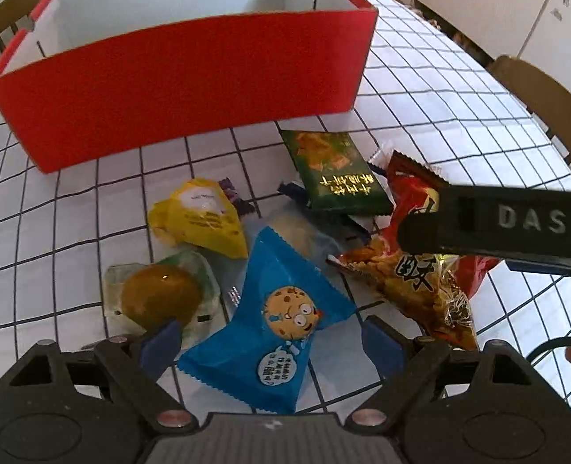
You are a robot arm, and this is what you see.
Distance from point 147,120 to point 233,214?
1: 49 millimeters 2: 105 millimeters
2
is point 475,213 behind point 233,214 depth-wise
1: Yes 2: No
2
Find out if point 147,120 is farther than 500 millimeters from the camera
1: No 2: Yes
1
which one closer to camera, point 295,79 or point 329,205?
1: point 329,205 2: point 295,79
1
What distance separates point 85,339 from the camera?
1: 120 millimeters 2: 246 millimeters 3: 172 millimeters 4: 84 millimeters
3
